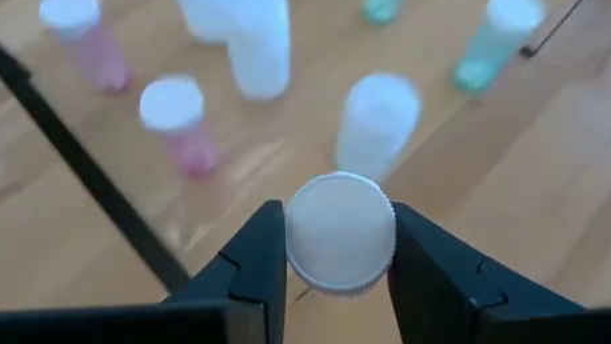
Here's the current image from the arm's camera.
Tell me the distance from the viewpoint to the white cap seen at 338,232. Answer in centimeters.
9.8 cm.
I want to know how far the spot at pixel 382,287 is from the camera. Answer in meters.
0.362 m.
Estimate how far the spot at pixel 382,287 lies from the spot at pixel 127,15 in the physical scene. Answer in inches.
11.1 in.
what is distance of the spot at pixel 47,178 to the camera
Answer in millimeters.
381 mm.
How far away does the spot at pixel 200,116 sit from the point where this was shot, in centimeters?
18.8 cm.
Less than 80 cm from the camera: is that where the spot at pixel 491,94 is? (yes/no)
Yes.
